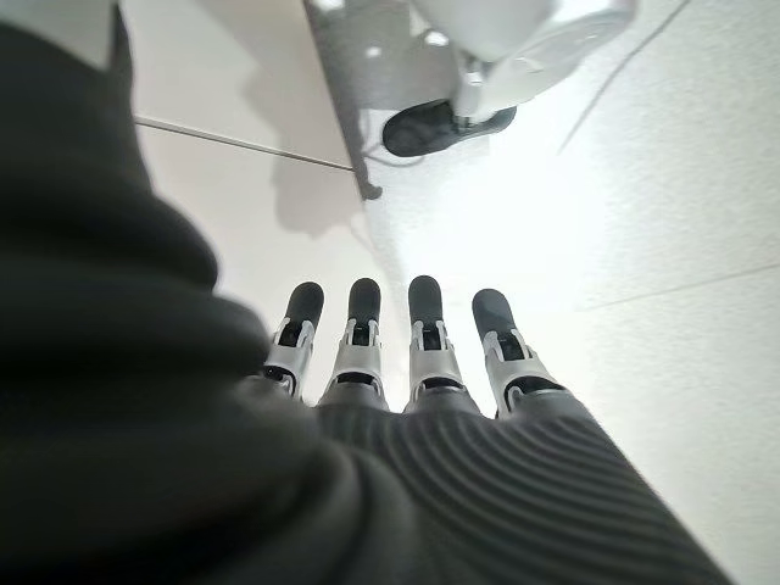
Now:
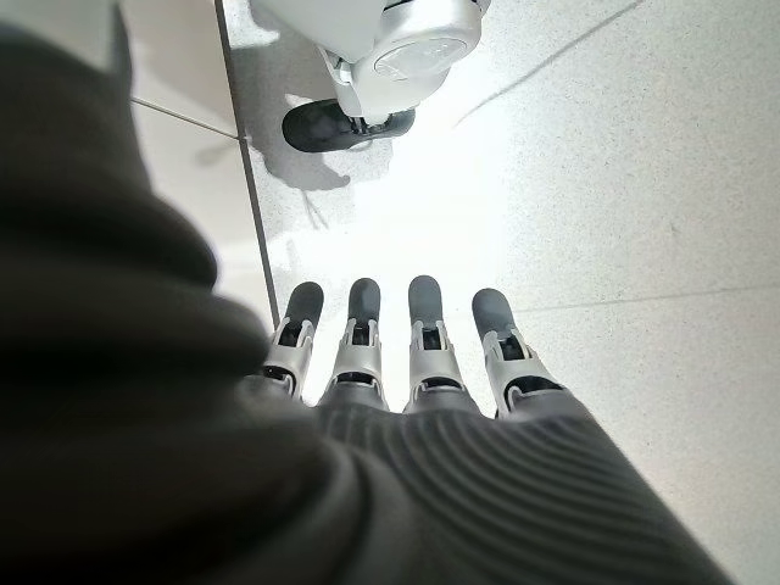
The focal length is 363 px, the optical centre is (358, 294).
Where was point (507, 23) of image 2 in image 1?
out of view
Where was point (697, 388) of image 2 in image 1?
out of view
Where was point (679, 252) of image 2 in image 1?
out of view
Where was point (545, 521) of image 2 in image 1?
on the gripper
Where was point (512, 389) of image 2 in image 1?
on the gripper
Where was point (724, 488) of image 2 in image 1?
out of view
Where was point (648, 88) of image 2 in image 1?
out of view
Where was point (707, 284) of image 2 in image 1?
out of view
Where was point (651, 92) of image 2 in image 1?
out of view
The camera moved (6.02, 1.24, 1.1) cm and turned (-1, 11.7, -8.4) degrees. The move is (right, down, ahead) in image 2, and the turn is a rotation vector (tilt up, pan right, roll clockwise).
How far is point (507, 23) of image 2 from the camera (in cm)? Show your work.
Same point in image 1: out of view, so can't triangulate
Estimated depth ~ 43.5 cm
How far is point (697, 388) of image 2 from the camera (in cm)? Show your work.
Same point in image 1: out of view, so can't triangulate
Estimated depth ~ 53.5 cm
